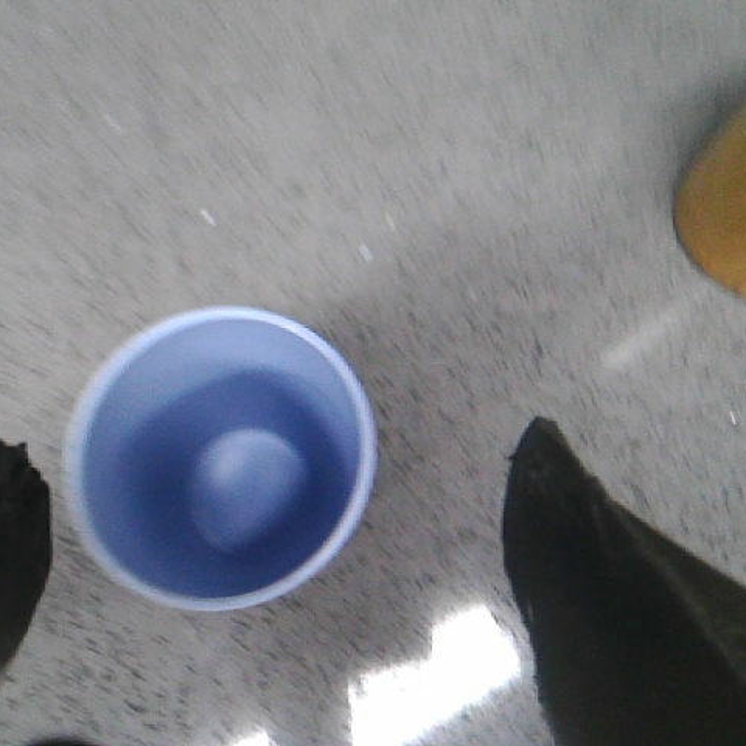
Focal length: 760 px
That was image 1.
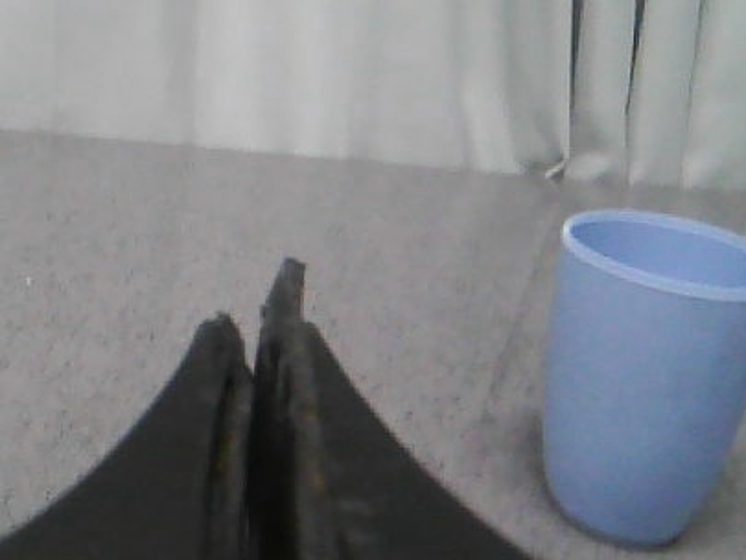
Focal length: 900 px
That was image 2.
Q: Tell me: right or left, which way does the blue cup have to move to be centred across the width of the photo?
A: left
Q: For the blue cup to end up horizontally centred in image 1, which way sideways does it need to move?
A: right
